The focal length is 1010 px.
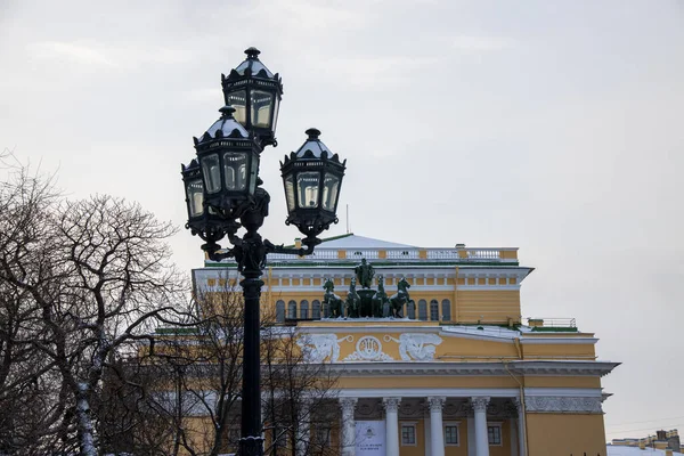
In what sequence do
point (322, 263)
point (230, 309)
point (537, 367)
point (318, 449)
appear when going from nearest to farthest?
point (230, 309) < point (318, 449) < point (537, 367) < point (322, 263)

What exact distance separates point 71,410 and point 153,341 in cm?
219

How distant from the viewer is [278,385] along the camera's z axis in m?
40.2

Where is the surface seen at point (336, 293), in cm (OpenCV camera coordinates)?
(-32, 411, 6334)

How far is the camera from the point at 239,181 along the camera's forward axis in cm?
1170

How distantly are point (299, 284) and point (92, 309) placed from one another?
40.6 meters

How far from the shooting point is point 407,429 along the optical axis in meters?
57.3

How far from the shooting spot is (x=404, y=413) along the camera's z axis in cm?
5706

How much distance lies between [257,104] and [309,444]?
84.8 feet

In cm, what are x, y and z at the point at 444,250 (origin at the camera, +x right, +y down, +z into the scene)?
(665, 145, 6575)

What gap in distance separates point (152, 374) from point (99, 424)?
6.30 m

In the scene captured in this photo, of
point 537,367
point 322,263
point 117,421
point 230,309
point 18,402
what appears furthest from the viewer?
point 322,263

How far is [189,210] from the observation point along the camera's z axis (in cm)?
1255

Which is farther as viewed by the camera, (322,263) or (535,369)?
(322,263)

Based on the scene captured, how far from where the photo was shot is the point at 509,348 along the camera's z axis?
180ft

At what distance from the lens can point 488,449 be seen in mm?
55031

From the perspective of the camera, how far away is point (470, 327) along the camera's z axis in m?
58.2

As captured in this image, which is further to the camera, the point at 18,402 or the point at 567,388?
the point at 567,388

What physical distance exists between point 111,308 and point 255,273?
35.5 feet

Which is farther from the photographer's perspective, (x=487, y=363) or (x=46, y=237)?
(x=487, y=363)

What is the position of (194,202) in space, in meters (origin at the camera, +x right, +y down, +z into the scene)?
(-1.83, -0.32, 12.53)

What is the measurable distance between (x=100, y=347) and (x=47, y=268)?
1.70m

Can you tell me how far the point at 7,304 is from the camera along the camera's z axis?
1614cm
